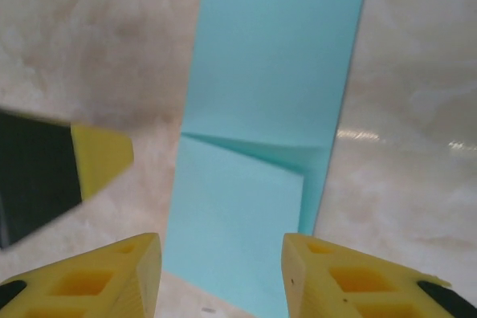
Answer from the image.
(1) How much approach distance remains between the fingertips and the paper at [272, 86]?
Solution: Around 0.099 m
(2) How big is the sideways gap from the hand to the paper at [272, 86], and which way?
Solution: Right by 0.029 m
